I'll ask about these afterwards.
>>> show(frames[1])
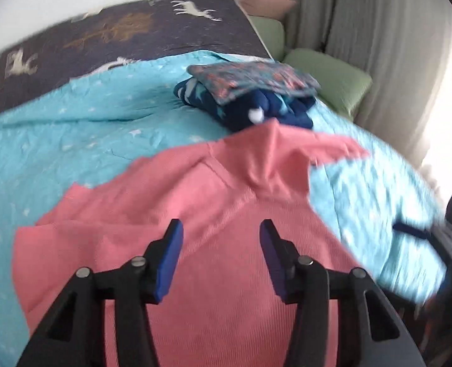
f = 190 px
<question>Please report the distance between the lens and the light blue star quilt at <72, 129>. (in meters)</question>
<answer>0.413 m</answer>
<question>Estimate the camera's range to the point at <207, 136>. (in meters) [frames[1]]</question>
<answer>0.323 m</answer>
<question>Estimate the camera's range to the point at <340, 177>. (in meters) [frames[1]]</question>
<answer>0.283 m</answer>
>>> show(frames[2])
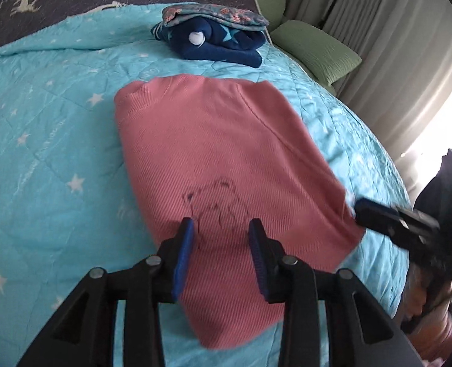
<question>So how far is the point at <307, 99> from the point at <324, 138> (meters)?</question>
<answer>0.144 m</answer>
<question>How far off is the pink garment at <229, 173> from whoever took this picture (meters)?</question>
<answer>0.149 m</answer>
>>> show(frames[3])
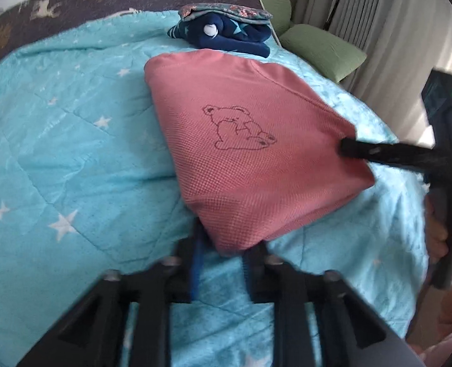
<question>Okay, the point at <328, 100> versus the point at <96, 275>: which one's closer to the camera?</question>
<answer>the point at <96, 275></answer>
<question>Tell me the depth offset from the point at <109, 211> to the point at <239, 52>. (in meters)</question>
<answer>0.245 m</answer>
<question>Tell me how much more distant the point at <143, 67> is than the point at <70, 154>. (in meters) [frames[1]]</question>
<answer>0.276 m</answer>
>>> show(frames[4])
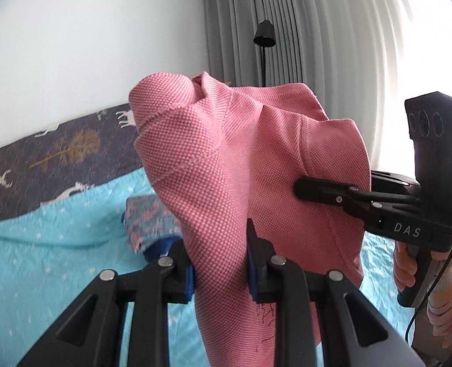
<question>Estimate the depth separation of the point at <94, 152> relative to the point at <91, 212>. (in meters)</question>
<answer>0.201 m</answer>
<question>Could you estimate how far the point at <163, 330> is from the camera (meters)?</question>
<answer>0.049 m</answer>
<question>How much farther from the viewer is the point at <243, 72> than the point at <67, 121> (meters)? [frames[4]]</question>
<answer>0.495 m</answer>
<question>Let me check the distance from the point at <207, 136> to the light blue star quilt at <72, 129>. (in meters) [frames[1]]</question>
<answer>0.425 m</answer>
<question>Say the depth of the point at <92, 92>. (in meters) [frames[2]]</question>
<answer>0.205 m</answer>
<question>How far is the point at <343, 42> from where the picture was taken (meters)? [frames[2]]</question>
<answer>0.763 m</answer>
